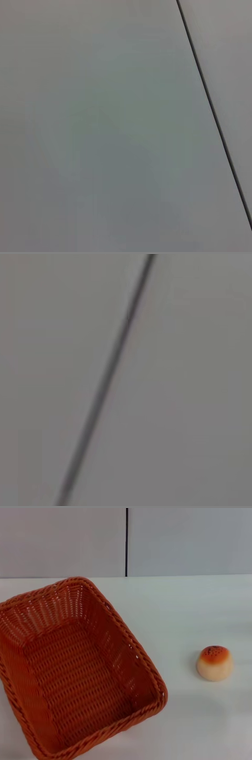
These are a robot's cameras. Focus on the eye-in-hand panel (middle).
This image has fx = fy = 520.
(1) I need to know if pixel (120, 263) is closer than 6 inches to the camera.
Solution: No.
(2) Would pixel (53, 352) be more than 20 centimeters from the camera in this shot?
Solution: Yes.
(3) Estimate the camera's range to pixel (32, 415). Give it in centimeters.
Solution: 32.6 centimeters, roughly.
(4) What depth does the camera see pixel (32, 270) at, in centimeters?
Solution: 33.3 centimeters or so.
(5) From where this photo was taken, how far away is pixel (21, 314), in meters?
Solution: Somewhere near 0.329 meters.
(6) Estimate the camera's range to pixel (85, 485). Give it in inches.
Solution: About 13.0 inches.
